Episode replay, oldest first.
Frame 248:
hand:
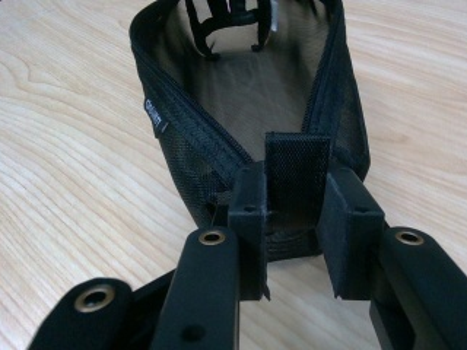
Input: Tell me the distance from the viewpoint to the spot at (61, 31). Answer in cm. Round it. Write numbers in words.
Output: Thirty-four centimetres
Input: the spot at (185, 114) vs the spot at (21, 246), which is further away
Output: The spot at (21, 246)
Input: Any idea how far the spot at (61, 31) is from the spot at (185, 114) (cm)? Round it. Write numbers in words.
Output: Thirty centimetres
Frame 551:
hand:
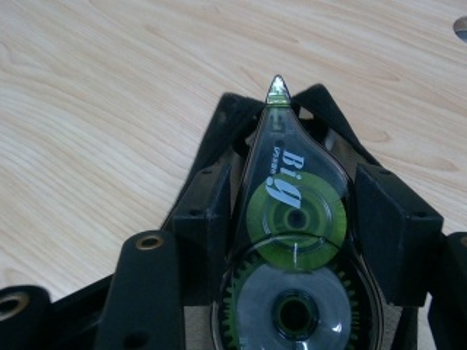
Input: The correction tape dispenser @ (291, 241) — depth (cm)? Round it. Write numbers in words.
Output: Eight centimetres
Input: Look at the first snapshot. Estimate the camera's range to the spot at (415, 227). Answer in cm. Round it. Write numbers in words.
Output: Fifteen centimetres
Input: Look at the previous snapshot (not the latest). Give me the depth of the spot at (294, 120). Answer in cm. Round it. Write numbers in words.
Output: Twenty-two centimetres
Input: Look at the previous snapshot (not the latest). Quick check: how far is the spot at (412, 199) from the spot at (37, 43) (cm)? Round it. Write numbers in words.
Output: Thirty-six centimetres
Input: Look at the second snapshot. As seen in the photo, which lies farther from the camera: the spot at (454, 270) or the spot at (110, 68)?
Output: The spot at (110, 68)
